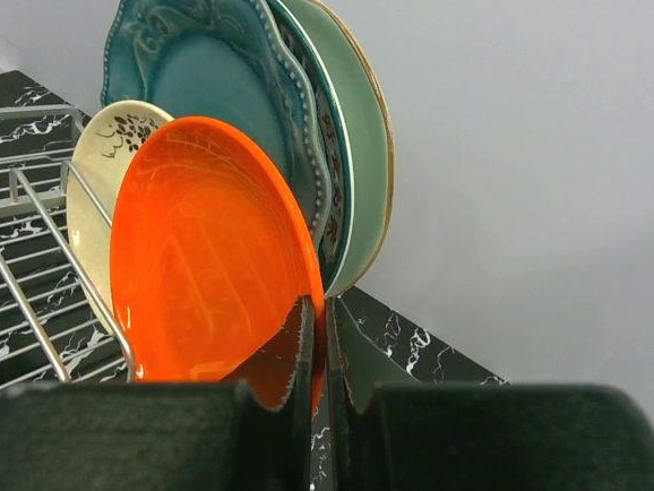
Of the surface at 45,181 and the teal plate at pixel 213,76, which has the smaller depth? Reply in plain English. That's the teal plate at pixel 213,76.
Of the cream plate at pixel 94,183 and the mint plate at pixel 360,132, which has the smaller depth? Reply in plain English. That's the mint plate.
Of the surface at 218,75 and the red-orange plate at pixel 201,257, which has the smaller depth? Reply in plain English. That's the red-orange plate at pixel 201,257.
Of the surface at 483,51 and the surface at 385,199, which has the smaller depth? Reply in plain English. That's the surface at 385,199.
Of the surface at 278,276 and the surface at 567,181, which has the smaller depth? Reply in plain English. That's the surface at 278,276.
